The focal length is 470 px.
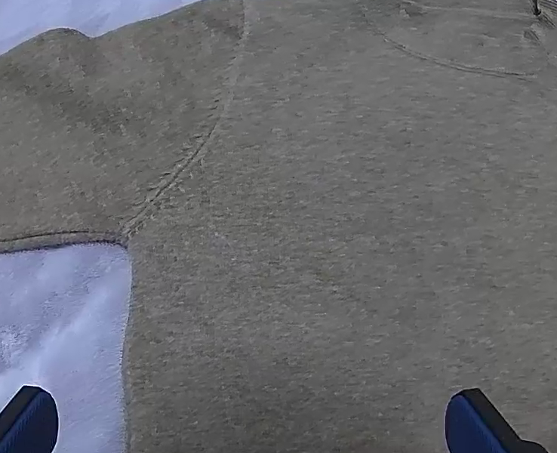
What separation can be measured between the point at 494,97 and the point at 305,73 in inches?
5.09

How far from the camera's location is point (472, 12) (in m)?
0.304

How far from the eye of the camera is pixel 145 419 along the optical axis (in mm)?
226

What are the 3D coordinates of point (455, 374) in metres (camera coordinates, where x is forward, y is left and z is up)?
(0.236, -0.099, -0.081)

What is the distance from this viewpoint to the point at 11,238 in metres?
0.250

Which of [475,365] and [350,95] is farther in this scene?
[350,95]

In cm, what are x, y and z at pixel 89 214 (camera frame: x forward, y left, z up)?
(25.5, 10.9, 0.8)

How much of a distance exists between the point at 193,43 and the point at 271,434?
0.809 ft

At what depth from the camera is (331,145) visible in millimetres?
271

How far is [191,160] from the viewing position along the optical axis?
26.7 centimetres

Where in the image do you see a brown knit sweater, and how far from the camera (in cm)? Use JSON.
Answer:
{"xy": [379, 224], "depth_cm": 25.8}

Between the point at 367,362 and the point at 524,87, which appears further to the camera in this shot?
the point at 524,87

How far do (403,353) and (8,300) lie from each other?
0.229 m

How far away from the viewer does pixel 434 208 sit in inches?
10.29

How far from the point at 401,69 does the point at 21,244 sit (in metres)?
0.264

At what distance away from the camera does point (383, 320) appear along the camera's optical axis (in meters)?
0.244

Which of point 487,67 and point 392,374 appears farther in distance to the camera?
point 487,67

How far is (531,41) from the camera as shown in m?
0.292
